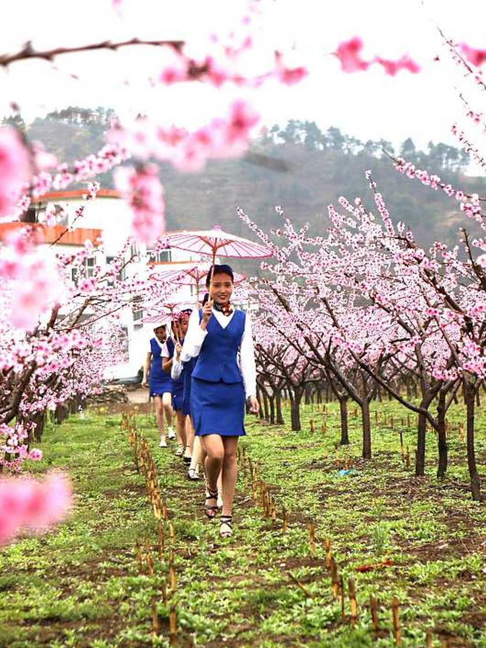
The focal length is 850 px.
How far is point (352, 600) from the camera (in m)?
4.445
